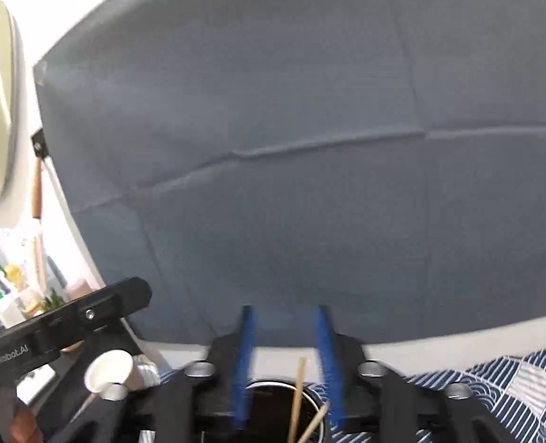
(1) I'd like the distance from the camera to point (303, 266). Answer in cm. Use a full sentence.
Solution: Relative to the camera, point (303, 266) sits at a depth of 37.7 cm.
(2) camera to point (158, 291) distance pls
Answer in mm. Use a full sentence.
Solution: The z-distance from the camera to point (158, 291) is 473 mm.
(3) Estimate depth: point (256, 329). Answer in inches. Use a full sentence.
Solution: Point (256, 329) has a depth from the camera of 17.7 in.
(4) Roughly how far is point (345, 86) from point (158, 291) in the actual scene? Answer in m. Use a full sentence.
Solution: The estimated distance from point (158, 291) to point (345, 86) is 0.430 m.
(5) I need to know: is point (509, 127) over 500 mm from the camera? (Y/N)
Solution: N
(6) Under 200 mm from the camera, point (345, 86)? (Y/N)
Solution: N
